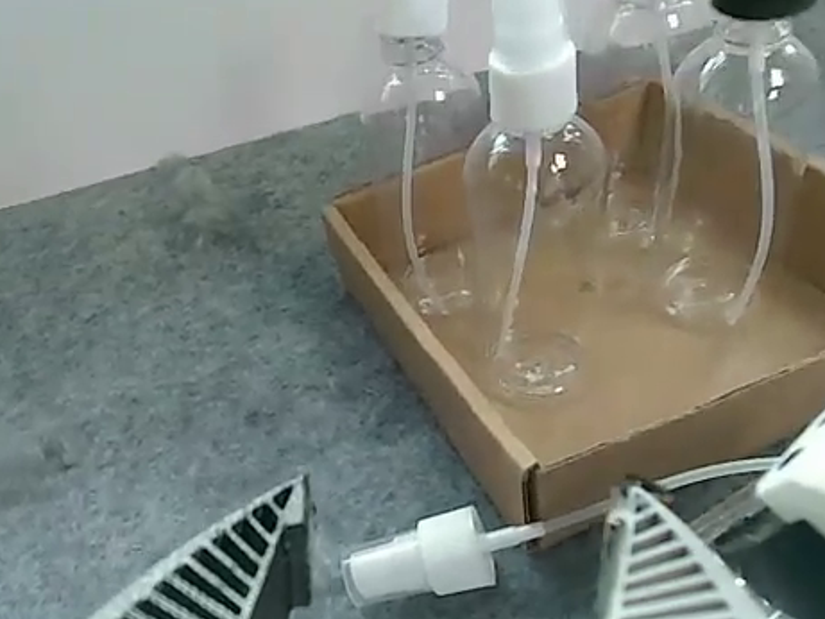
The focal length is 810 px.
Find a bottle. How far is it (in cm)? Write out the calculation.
Pixel: (535, 163)
Edges: (464, 175), (605, 175)
Apparent span = 605 − 464 = 141 px
Actual span ≈ 3.9 cm
Depth = focal length × actual span / apparent span = 810 × 3.9 / 141 = 22.4 cm
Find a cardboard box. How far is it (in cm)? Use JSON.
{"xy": [702, 414], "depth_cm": 21.8}
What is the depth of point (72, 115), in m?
0.421
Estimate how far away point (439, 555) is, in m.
0.220
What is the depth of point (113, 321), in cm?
35.7
